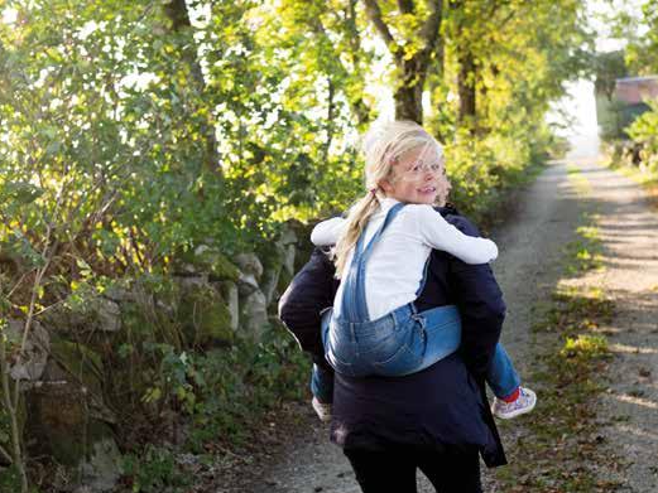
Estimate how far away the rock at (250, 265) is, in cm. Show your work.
Edges: (235, 263), (261, 263)
Physical size: about 24.9 cm
Size in the image = 261 - 235 = 26 px
Focal length: about 910 px
Distance = focal length * physical size / size in the image = 910 * 24.9 / 26 = 871.5 cm
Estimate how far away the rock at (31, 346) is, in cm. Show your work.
Edges: (33, 322), (33, 381)
Physical size: about 37.2 cm
Size in the image = 381 - 322 = 59 px
Distance = focal length * physical size / size in the image = 910 * 37.2 / 59 = 573.8 cm
